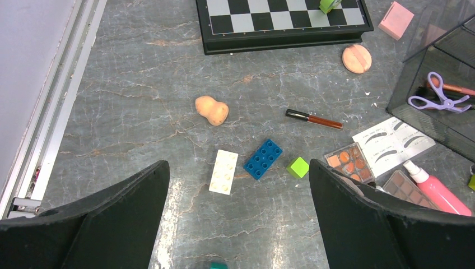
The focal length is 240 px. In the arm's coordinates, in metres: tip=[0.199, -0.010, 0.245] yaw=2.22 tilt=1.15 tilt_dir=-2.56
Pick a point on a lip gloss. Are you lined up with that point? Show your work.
Lip gloss: at (292, 113)
Spot straight below the gripper: (220, 186)
Offset right in the picture ≈ 0.122 m
Offset up in the picture ≈ 0.121 m
Picture right, in the arm's axes = (cos(yaw), sin(yaw)) = (cos(2.22), sin(2.22)) = (-0.605, 0.797)
Picture up, in the arm's axes = (-sin(yaw), cos(yaw)) = (-0.797, -0.605)
Move = offset right × picture right + offset up × picture up = 0.122 × (-0.605, 0.797) + 0.121 × (-0.797, -0.605) = (-0.170, 0.024) m
Goal = tip + move = (0.199, -0.010) + (-0.170, 0.024) = (0.029, 0.014) m
Distance to move = √((-0.170)² + 0.024²) = 0.172 m
Lined up (within 0.02 m)? 0.172 ≥ 0.02, so no
